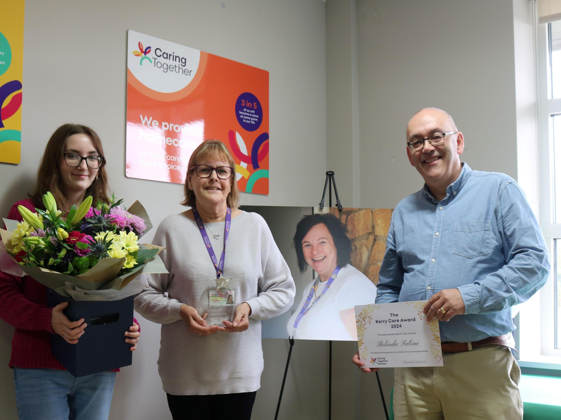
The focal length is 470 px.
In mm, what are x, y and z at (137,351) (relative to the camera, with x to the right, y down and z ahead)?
(-738, 732, 2399)

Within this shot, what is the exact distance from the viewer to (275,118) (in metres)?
3.29

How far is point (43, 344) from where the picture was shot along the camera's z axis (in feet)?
5.40

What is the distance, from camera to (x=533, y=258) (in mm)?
1473

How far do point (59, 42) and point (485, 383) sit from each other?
2267 mm

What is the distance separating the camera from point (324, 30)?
3749 millimetres

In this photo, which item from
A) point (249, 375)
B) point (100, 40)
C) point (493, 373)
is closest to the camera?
point (493, 373)

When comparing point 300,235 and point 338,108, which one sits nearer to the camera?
point 300,235

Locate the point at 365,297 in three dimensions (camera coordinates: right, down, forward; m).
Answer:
(0.45, 0.47, 2.57)

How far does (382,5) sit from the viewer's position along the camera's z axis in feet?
11.6

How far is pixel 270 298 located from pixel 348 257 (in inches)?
33.3

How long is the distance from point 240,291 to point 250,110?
61.9 inches

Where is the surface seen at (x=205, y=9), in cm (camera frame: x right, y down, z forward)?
(-46, -123, 288)

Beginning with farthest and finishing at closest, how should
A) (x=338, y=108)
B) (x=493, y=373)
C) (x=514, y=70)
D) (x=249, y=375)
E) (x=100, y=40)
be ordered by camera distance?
(x=338, y=108)
(x=514, y=70)
(x=100, y=40)
(x=249, y=375)
(x=493, y=373)

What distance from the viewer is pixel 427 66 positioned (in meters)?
3.28

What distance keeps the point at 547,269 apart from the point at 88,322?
4.74 feet

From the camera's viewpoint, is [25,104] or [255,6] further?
[255,6]

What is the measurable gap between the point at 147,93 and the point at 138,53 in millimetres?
211

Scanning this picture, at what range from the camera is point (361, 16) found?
3627mm

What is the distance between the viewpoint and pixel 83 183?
1813 mm

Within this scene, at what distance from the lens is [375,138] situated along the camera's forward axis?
3474 millimetres

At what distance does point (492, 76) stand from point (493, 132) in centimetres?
36

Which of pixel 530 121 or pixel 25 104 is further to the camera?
pixel 530 121
